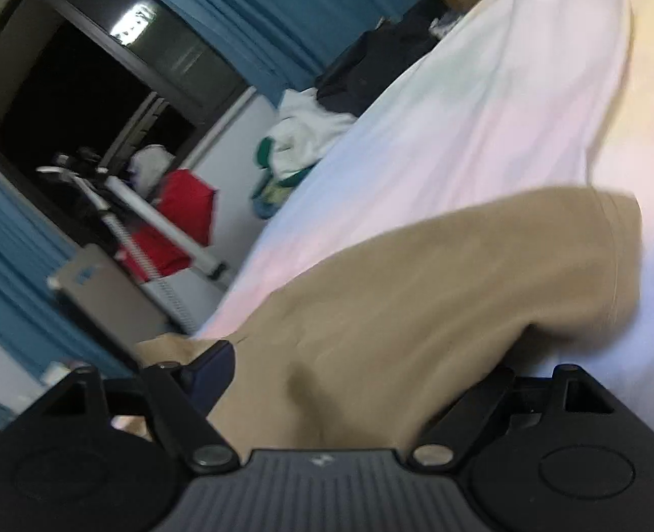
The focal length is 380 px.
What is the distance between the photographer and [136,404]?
7.6 cm

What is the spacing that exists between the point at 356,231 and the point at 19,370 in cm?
223.8

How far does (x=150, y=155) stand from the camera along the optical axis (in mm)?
1939

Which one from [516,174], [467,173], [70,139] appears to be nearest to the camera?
[516,174]

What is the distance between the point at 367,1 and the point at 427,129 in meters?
1.399

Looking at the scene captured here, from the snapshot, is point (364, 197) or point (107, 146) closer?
point (364, 197)

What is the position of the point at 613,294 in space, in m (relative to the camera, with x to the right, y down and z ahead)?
(0.086, 0.009, 0.089)

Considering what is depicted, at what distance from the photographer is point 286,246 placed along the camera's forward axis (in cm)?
37.6

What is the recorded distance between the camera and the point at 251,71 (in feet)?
4.359

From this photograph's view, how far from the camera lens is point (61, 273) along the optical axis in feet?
2.694

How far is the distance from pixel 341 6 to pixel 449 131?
1395mm

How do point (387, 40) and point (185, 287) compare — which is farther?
point (185, 287)

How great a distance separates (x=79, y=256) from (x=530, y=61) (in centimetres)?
115.4

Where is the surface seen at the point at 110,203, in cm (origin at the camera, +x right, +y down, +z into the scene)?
(-66.4, -18.9, 100.5)

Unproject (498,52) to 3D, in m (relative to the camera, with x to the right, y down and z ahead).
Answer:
(0.167, -0.207, 0.296)

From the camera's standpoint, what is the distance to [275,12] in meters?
1.243

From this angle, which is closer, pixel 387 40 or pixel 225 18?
pixel 387 40

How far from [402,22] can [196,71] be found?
0.961 meters

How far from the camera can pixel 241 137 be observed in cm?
149.6

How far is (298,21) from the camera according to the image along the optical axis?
1.287m

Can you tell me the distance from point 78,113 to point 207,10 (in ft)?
2.846

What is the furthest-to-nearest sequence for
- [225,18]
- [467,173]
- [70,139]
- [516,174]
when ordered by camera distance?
[70,139]
[225,18]
[467,173]
[516,174]

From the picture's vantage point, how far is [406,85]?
0.411 metres
